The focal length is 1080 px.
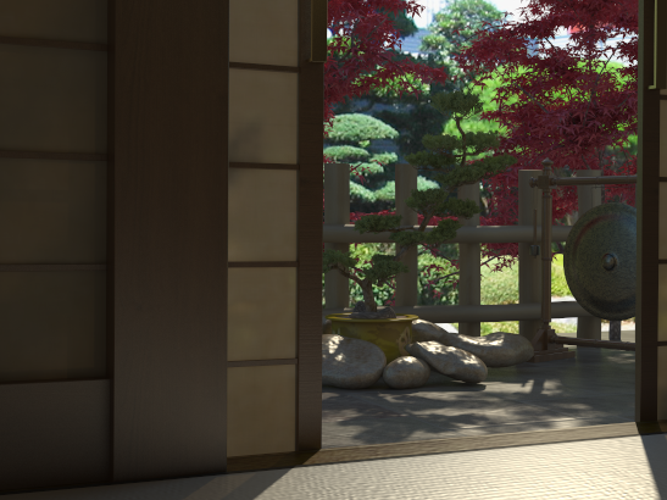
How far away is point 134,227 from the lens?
243 centimetres

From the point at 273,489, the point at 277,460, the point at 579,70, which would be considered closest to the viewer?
the point at 273,489

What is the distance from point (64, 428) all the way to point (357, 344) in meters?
2.40

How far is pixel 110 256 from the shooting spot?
246cm

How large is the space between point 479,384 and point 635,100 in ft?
9.76

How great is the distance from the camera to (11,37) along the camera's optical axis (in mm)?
2413

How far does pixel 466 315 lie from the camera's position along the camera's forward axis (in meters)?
5.81

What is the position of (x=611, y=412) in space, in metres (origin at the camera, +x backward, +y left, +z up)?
(-3.96, -1.03, -0.60)

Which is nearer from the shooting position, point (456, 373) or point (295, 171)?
point (295, 171)

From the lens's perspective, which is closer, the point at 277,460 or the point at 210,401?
the point at 210,401

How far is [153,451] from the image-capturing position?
2459 millimetres

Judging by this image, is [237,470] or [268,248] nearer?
[237,470]

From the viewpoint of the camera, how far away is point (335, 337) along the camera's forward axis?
480 cm

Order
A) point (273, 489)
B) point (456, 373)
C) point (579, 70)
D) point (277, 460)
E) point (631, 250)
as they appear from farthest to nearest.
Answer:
1. point (579, 70)
2. point (631, 250)
3. point (456, 373)
4. point (277, 460)
5. point (273, 489)

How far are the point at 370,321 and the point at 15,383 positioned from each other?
2.60 meters

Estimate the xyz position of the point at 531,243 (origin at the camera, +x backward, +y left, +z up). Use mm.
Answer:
(-6092, -1123, 38)

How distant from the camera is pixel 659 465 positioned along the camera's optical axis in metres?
2.56

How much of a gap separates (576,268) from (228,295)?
3.12 metres

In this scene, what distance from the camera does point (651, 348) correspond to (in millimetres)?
3224

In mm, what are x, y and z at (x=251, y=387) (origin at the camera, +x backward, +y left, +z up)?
(-2760, 206, -348)

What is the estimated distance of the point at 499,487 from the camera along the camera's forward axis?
2.35 meters

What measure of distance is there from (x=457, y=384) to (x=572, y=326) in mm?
5397

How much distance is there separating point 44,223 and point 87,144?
20 cm
